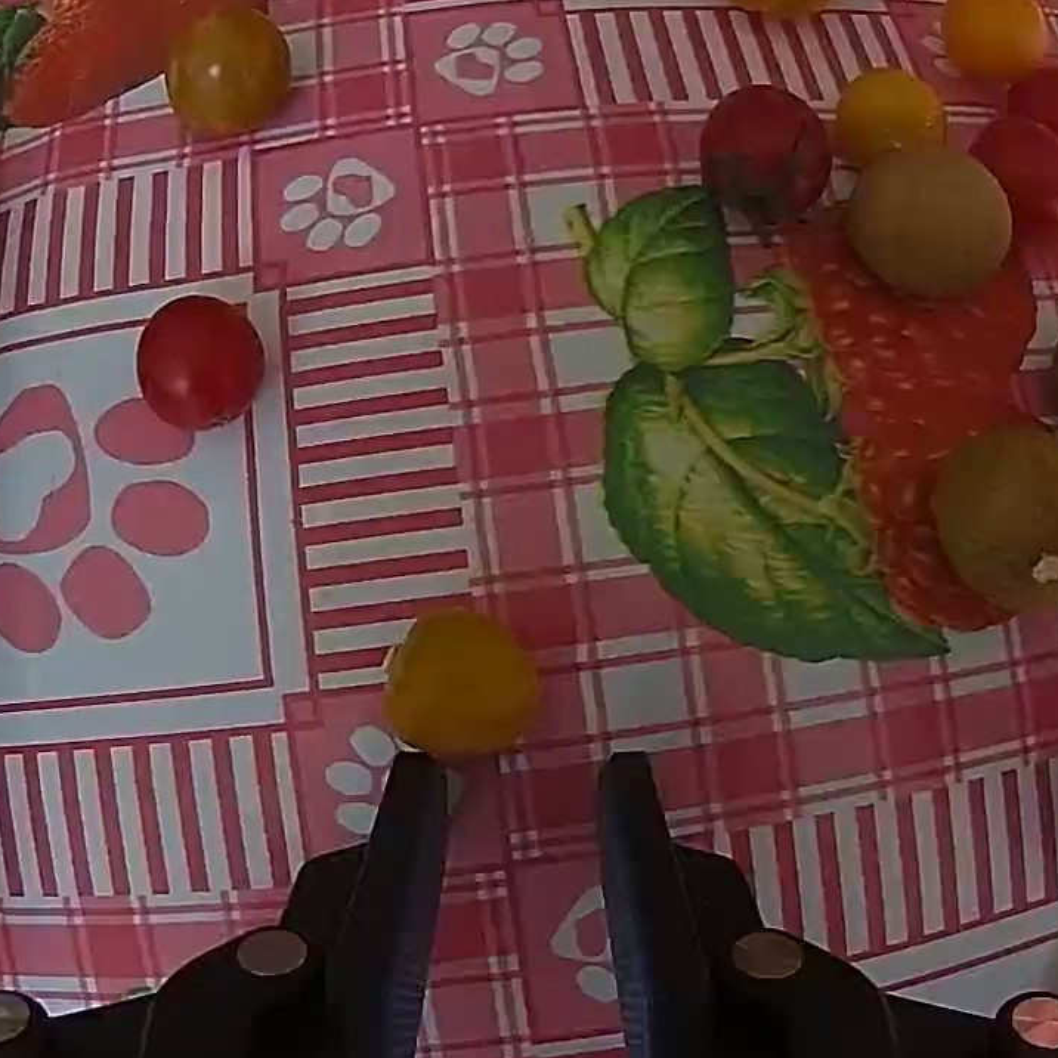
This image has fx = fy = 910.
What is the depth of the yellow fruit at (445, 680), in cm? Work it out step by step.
Physical span ≈ 2.1 cm
Edges: (390, 658), (534, 716)
Span in pixels = √((534 - 390)² + (716 - 658)²) = 155 px
Distance from the camera = focal length · physical span / span in pixels = 910 · 2.1 / 155 = 12.3 cm
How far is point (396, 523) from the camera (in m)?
0.135
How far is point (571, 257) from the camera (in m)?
0.142
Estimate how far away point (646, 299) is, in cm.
14.1
